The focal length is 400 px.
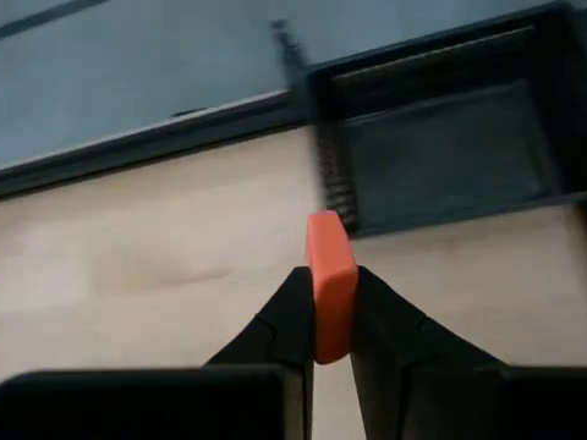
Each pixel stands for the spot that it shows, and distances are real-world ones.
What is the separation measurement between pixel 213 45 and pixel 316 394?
127.0 cm

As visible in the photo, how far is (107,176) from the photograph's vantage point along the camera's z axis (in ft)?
1.085

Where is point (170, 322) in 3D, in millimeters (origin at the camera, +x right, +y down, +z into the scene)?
(-88, 73, 285)

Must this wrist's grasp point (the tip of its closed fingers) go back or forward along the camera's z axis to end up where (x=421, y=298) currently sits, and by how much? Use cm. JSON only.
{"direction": "forward", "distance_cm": 13.9}

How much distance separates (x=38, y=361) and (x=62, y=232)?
10.1 centimetres

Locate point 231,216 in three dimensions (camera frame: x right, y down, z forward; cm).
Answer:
(-4.5, -0.2, 29.4)

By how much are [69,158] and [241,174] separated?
157 millimetres

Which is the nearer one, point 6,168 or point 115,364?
point 115,364

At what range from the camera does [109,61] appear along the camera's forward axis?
139.0cm

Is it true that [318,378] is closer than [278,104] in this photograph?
Yes

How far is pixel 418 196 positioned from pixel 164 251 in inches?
7.38

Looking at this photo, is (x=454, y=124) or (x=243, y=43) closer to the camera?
(x=454, y=124)

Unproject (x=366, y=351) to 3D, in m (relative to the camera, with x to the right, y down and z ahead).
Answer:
(0.015, 0.027, 0.081)

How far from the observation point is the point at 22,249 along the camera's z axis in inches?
13.14

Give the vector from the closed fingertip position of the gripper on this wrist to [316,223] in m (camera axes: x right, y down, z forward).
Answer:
(-0.005, -0.017, 0.003)

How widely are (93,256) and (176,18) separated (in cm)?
129.3

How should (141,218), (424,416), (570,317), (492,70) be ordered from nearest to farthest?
(424,416) < (570,317) < (492,70) < (141,218)

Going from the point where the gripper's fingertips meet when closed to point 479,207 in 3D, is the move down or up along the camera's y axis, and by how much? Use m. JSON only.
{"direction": "up", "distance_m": 0.026}

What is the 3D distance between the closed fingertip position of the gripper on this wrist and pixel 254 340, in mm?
46

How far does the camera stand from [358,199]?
0.266m

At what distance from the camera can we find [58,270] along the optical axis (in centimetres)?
32.0

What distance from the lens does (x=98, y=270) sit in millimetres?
310

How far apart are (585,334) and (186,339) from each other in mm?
246

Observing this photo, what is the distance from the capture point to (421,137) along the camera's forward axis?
0.265 metres

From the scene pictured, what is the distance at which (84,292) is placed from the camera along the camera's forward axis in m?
0.308

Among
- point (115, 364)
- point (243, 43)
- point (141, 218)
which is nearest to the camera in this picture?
point (115, 364)

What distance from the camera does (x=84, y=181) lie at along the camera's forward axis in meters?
0.335
